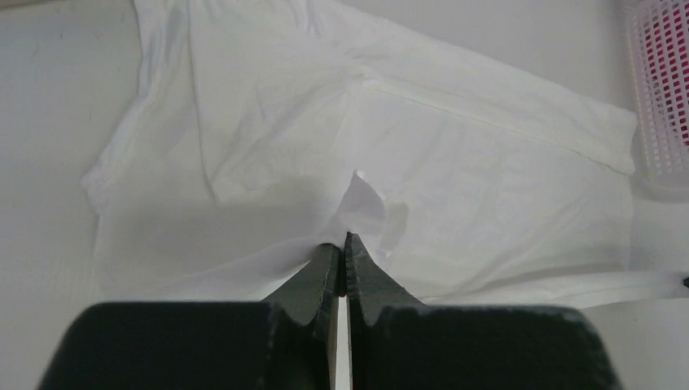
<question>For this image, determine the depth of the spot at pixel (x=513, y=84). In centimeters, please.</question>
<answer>44.9 cm</answer>
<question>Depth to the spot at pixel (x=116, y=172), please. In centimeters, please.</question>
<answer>28.7 cm</answer>
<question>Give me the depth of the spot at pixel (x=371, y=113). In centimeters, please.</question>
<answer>37.4 cm</answer>
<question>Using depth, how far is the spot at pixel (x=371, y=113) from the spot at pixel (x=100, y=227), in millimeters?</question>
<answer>267 mm</answer>
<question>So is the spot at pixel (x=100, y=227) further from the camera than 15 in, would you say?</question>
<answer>no</answer>
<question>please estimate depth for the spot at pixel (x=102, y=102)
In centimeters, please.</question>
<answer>29.0 cm</answer>
